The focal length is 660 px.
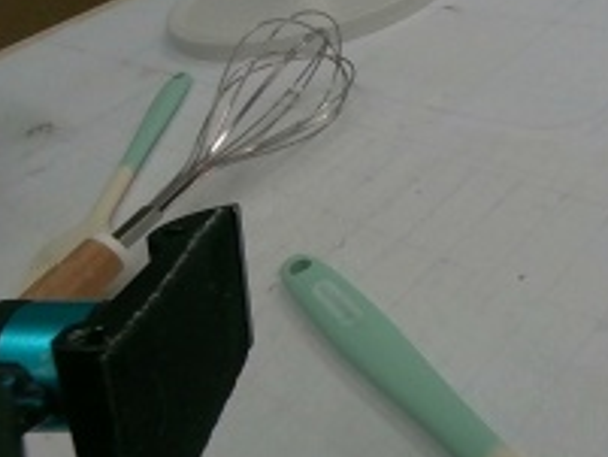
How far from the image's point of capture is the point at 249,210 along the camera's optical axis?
27.6 cm

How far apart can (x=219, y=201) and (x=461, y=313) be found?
13.0cm

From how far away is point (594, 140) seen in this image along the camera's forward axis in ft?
0.785

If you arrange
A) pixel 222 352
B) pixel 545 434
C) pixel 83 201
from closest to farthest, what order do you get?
pixel 222 352 → pixel 545 434 → pixel 83 201

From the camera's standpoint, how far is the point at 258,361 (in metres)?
0.208

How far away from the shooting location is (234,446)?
0.186 metres

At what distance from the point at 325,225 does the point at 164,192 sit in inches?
3.46

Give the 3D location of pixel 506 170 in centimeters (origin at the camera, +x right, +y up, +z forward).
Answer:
(7.7, 2.2, 24.2)

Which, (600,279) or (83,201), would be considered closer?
(600,279)

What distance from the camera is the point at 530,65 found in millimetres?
302

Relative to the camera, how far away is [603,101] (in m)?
0.258

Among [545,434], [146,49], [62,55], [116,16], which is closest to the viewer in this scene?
[545,434]

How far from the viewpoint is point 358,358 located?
0.624 ft

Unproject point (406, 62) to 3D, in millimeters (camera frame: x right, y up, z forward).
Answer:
(55, 88, 344)

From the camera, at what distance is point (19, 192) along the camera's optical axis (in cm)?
35.3

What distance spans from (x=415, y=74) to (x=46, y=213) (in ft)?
0.614

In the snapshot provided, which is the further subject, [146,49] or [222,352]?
[146,49]

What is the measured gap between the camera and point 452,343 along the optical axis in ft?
0.614

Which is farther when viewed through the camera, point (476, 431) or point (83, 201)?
point (83, 201)

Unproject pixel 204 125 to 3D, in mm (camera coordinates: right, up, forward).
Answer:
(-49, 53, 352)

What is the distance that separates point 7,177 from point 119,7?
10.31 inches

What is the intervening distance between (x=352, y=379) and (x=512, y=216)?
0.267ft

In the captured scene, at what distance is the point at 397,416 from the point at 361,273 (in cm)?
6.0
